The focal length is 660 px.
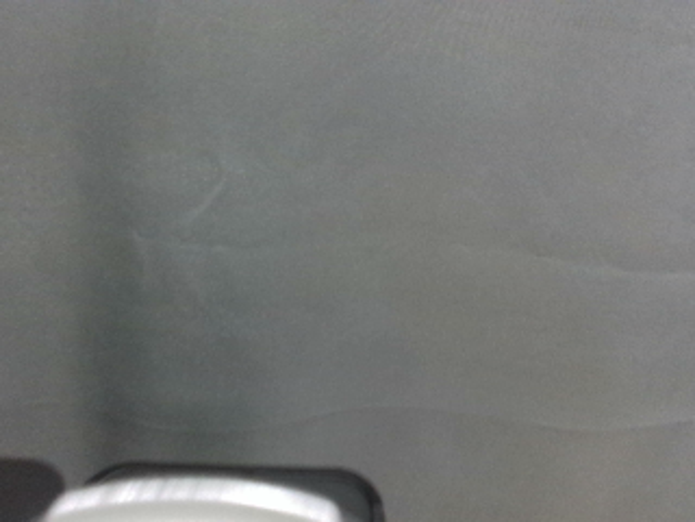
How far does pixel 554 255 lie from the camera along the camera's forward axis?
1.400 ft

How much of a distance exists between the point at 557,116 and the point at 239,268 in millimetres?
205

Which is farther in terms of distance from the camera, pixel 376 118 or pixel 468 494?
pixel 468 494

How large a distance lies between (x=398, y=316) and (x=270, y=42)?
0.188 meters

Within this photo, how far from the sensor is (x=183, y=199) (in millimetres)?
370

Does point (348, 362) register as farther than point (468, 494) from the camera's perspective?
No

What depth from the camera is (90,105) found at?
35.3 cm

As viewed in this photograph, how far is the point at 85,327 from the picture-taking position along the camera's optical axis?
406mm

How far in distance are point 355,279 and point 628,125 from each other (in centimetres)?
18.7

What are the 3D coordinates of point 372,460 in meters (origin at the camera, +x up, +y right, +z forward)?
(-0.143, 0.010, 0.479)

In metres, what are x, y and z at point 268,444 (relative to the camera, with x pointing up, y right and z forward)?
(-0.124, -0.061, 0.450)

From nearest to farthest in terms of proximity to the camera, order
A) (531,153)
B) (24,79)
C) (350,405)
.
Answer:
(24,79), (531,153), (350,405)

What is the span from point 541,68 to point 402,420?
251 mm

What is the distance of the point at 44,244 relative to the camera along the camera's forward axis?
1.263 feet

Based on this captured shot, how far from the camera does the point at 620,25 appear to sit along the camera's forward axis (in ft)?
1.220

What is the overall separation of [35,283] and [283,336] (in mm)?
149

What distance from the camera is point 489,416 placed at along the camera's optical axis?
475 millimetres

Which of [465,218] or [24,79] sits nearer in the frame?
[24,79]

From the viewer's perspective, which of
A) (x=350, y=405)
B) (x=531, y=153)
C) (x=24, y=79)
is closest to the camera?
(x=24, y=79)

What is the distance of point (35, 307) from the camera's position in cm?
40.2

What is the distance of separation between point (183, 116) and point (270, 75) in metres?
0.051

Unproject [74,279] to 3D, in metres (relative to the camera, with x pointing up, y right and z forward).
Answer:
(-0.011, -0.166, 0.393)

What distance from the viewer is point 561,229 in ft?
1.375
